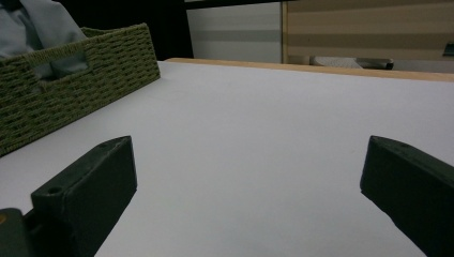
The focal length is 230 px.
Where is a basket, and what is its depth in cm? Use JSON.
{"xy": [42, 104], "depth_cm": 35.9}
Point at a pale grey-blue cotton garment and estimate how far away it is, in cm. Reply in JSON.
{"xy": [39, 27], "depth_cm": 36.6}
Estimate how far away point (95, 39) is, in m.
0.407
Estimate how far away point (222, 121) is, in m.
0.338
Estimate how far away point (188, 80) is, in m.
0.502
